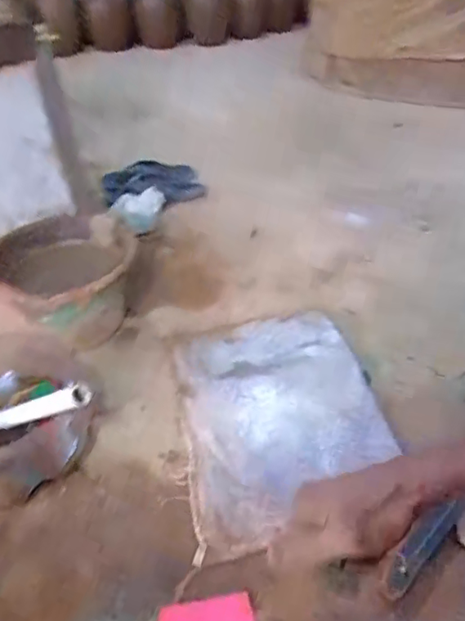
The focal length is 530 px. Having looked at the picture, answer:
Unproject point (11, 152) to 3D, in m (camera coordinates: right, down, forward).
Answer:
(-0.390, -0.279, 0.948)

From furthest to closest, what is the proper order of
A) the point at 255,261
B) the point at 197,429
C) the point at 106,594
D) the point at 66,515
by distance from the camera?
the point at 255,261 → the point at 197,429 → the point at 66,515 → the point at 106,594

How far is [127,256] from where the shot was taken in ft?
3.323

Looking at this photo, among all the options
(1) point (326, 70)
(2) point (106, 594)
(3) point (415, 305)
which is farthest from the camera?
(1) point (326, 70)

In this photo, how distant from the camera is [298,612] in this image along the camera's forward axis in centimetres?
58.9

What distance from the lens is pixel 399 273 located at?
108.5 centimetres

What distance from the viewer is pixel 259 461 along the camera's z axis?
731 millimetres

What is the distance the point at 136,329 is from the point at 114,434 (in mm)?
236

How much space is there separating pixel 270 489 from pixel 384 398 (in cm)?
24.4

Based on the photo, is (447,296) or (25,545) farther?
(447,296)

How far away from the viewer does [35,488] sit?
0.711m

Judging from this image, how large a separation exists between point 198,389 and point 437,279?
0.557m

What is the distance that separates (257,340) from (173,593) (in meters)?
0.431

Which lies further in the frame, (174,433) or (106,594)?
(174,433)

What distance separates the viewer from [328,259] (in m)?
1.193

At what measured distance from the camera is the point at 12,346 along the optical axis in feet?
2.662

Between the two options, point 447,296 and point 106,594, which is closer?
point 106,594

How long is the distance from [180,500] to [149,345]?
0.334m

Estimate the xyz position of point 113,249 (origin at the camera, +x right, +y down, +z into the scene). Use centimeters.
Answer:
(-22.4, -11.5, 99.6)

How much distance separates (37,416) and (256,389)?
323 millimetres

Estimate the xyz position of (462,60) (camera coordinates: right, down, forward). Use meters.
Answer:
(0.764, -0.825, 1.751)

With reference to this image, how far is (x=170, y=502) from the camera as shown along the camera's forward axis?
703mm

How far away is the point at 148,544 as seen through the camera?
25.82 inches
